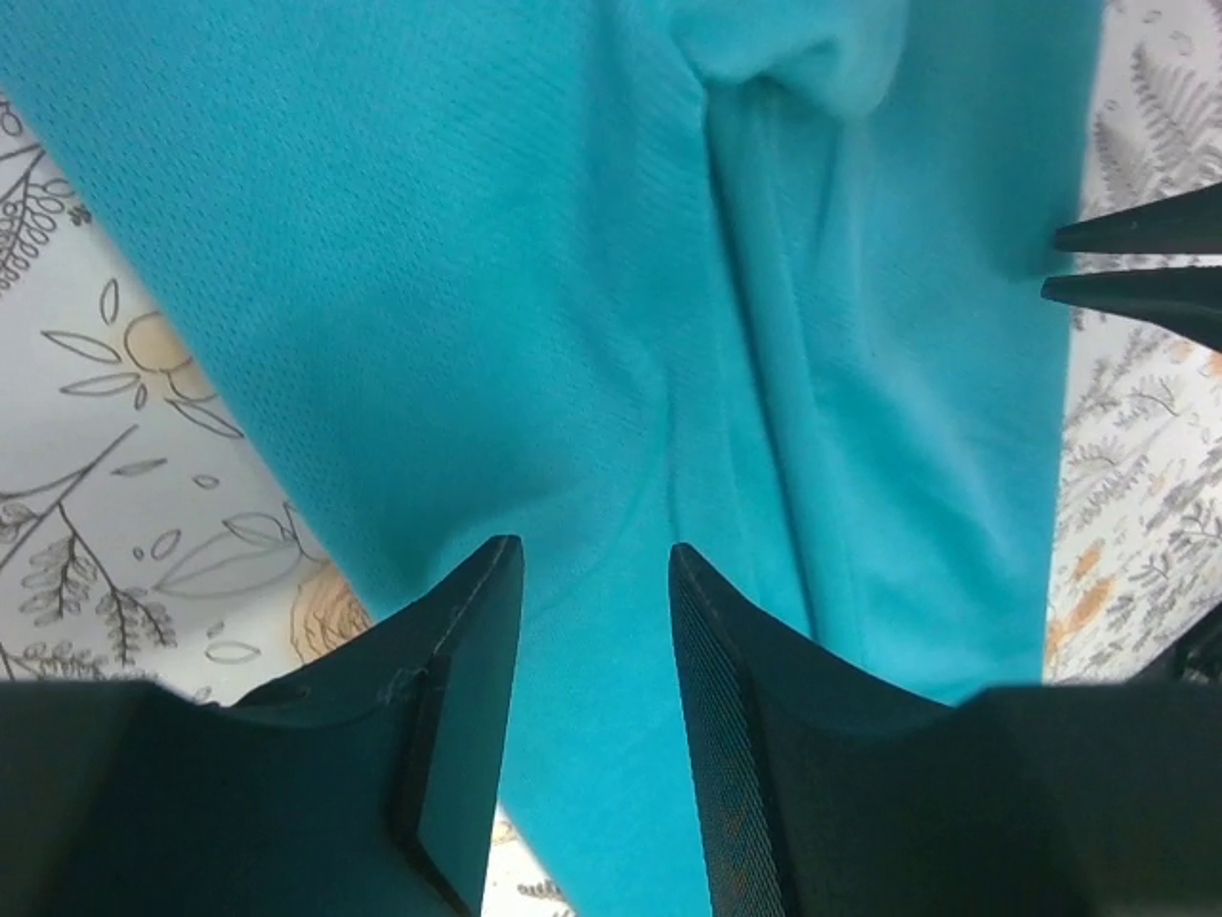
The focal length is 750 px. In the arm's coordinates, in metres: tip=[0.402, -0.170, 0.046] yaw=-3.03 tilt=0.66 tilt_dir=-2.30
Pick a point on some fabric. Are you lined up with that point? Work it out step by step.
Fabric: at (604, 281)
Where the gripper would land if it went straight down: (536, 504)
Offset right in the picture ≈ 0.018 m
Offset up in the picture ≈ 0.047 m
Picture right, in the arm's axes = (cos(yaw), sin(yaw)) = (cos(-3.03), sin(-3.03)) = (-0.994, -0.111)
Picture up, in the arm's axes = (-sin(yaw), cos(yaw)) = (0.111, -0.994)
Move = offset right · picture right + offset up · picture up = 0.018 · (-0.994, -0.111) + 0.047 · (0.111, -0.994) = (-0.013, -0.049) m
Goal = tip + move = (0.402, -0.170) + (-0.013, -0.049) = (0.389, -0.219) m
Distance to move = √((-0.013)² + (-0.049)²) = 0.051 m
Lined up (within 0.02 m)? 0.051 ≥ 0.02, so no
